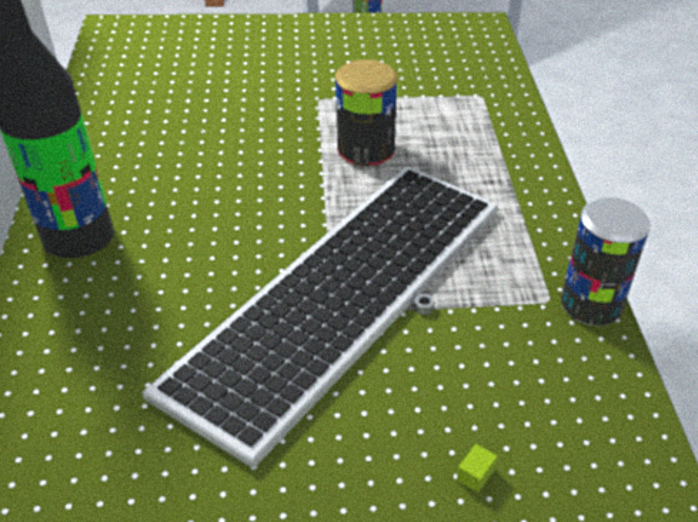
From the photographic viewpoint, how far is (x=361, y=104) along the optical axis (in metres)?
0.96

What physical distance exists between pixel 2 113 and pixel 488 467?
1.794 ft

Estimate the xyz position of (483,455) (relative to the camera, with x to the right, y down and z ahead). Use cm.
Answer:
(11.5, 16.7, 68.1)

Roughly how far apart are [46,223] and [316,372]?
0.34 metres

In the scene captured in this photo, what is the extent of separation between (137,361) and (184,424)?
0.313 feet

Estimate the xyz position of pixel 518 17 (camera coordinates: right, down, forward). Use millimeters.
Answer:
(517, -738, 2475)

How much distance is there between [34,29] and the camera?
4.197 feet

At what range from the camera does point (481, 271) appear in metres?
0.88

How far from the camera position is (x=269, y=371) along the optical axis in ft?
2.49

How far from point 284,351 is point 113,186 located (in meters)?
0.35

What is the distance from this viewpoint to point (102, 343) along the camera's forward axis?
31.93 inches

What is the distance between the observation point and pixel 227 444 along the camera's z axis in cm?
70.4

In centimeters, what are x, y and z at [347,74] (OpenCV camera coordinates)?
(-0.1, -21.9, 97.4)

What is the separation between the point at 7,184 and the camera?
112.4 centimetres

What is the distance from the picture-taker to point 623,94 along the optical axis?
8.096ft

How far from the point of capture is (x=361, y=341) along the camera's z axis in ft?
2.59

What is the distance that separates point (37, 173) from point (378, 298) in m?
0.35
